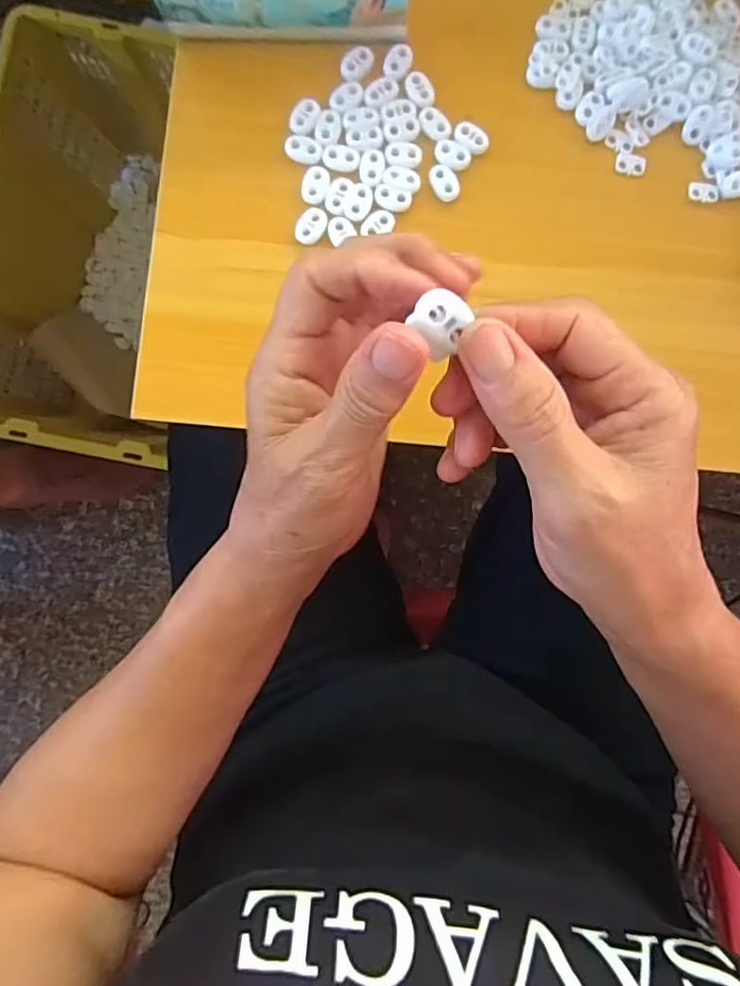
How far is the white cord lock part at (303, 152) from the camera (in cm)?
34.5
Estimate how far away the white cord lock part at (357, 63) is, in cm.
35.3
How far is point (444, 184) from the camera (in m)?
0.347
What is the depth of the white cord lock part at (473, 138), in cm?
35.3
